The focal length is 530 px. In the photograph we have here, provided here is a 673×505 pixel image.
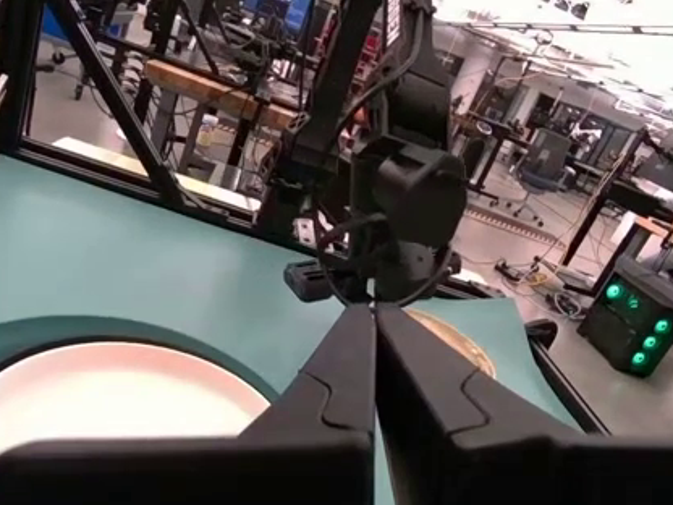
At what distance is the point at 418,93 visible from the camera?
44.9 centimetres

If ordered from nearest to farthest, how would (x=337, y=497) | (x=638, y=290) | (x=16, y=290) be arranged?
1. (x=337, y=497)
2. (x=16, y=290)
3. (x=638, y=290)

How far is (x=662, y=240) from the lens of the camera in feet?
11.36

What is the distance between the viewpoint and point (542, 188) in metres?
5.05

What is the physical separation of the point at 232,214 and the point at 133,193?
0.437 ft

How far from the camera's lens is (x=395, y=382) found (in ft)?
0.26

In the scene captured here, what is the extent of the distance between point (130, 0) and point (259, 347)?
2.15 metres

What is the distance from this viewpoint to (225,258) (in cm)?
61.8

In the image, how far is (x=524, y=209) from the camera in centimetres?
482.0

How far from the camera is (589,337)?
3.46 meters

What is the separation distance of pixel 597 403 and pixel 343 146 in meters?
2.49

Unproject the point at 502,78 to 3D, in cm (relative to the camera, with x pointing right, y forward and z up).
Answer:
(155.1, 494.6, 163.2)

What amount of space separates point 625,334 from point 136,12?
318.6 cm

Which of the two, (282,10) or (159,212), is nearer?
(159,212)

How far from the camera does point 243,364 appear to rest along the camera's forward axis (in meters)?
0.38

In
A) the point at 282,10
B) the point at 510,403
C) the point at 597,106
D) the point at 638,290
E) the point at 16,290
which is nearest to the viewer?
the point at 510,403

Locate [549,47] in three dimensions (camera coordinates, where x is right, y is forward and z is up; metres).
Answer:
(1.917, 4.765, 1.849)

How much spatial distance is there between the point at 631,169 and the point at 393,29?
12.565 feet

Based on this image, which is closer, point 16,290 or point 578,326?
point 16,290

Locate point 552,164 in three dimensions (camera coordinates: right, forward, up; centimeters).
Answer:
(199.4, 490.8, 81.8)

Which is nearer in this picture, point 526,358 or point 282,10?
point 526,358

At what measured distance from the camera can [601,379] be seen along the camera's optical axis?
9.529ft

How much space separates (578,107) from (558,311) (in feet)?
6.91
